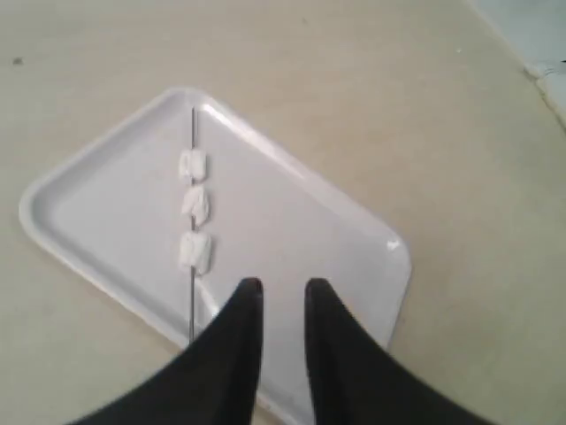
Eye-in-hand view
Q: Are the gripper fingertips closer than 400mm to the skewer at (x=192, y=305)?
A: Yes
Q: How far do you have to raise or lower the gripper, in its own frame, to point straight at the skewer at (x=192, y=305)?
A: 97mm down
